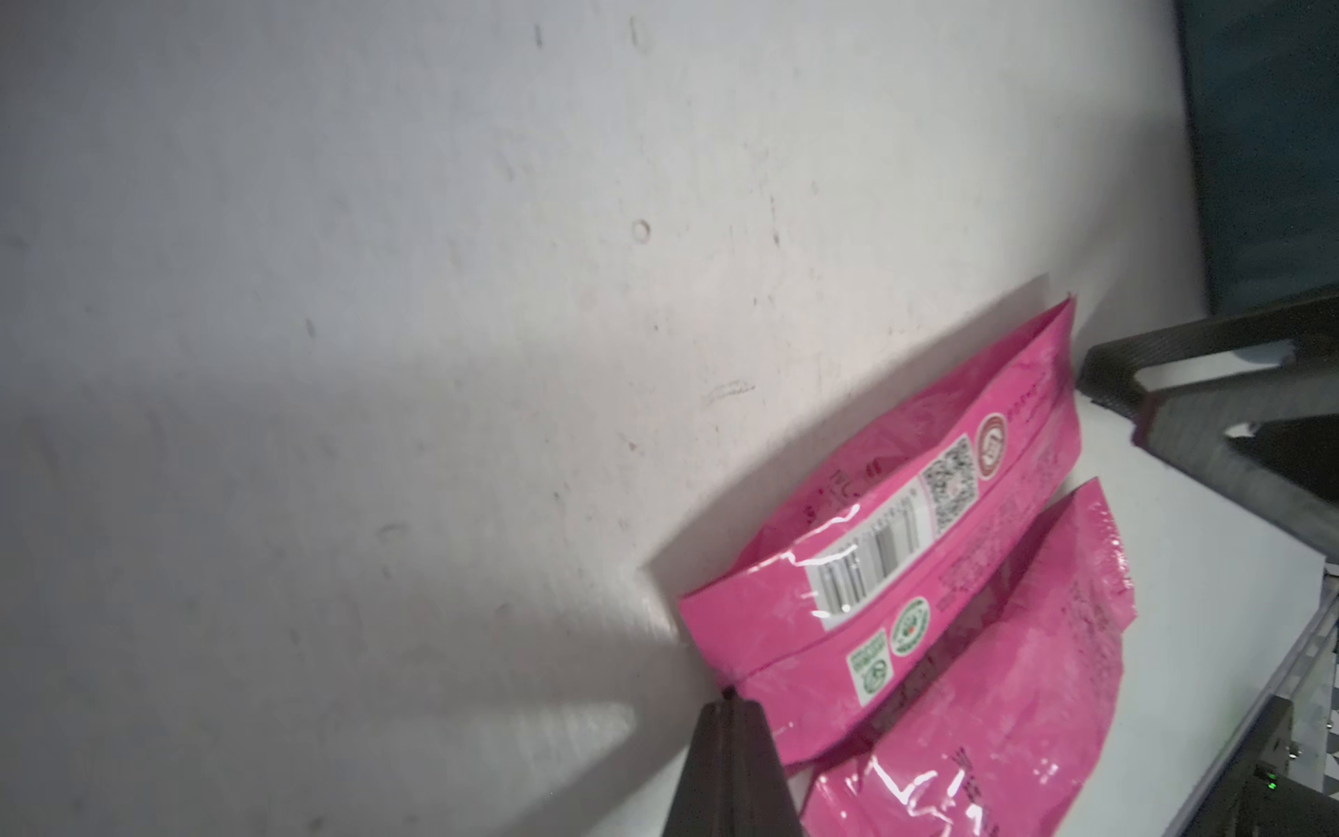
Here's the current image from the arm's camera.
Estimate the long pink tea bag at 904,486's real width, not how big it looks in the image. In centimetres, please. roughly 3.6 cm
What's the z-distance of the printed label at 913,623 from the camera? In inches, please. About 4.6 in from the camera.
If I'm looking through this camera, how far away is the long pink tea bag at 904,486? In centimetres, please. Around 10.5 cm.
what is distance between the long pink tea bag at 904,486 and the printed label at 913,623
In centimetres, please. Roughly 3.6 cm in a straight line.
